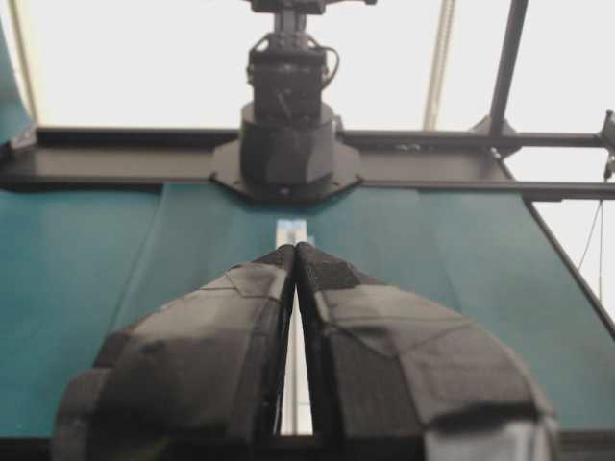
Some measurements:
Q: I want to know how far the surface at (x=59, y=141) is from the surface at (x=191, y=21). No need to be exact. Use a full sentence.
A: In the real scene, the surface at (x=59, y=141) and the surface at (x=191, y=21) are separated by 36 centimetres, point to point.
Q: which one is more distant the surface at (x=191, y=21) or the surface at (x=33, y=246)
Use a full sentence.
A: Depth comparison of the surface at (x=191, y=21) and the surface at (x=33, y=246): the farther is the surface at (x=191, y=21).
Q: What's the depth of the surface at (x=486, y=163) in this frame? No need to be exact. Tell me briefly.
A: The surface at (x=486, y=163) sits 90 centimetres from the camera.
Q: Who's farther from the camera here, the surface at (x=362, y=254) or the surface at (x=352, y=33)? Use a full sentence.
A: Of the surface at (x=362, y=254) and the surface at (x=352, y=33), the camera is farther from the surface at (x=352, y=33).
Q: Tell me how far into the scene the surface at (x=144, y=262) sits, measured from the camera. No need to be exact. Use a full sentence.
A: The surface at (x=144, y=262) appears at a camera distance of 65 centimetres.
